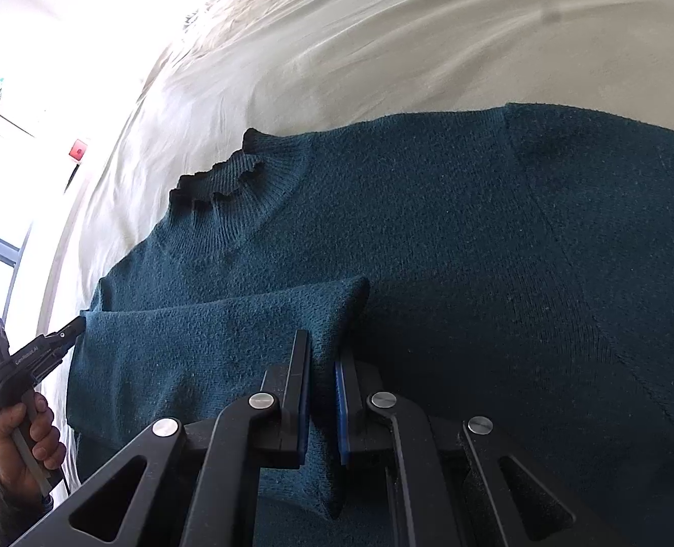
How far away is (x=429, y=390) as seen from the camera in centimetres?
10.7

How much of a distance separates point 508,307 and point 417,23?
0.222 m

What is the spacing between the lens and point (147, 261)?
9.69 inches

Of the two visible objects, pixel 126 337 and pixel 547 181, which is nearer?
pixel 547 181

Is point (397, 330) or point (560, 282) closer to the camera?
point (560, 282)

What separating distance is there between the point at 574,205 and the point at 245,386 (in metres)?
0.168

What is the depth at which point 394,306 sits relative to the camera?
124 millimetres

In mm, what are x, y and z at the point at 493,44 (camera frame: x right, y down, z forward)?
(102, -143, 141)

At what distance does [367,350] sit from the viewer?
12.4cm

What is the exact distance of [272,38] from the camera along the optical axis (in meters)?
0.322

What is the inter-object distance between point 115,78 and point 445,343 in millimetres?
2176

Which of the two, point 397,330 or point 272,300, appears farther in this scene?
point 272,300

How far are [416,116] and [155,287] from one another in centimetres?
22.7

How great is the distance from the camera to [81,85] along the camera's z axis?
1.064 m

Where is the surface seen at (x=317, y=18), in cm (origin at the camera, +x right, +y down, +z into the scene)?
(-1.9, -29.9, 27.9)

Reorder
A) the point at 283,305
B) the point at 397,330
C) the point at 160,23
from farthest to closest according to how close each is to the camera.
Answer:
the point at 160,23
the point at 283,305
the point at 397,330

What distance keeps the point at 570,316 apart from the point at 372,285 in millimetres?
81

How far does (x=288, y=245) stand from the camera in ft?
0.536

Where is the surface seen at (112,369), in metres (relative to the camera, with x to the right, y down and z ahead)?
(-0.197, 0.089, 0.218)

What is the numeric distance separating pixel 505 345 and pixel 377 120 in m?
0.133

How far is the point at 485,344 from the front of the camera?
10.1 centimetres

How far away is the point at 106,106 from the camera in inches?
49.00

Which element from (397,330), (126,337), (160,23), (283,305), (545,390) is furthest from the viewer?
(160,23)
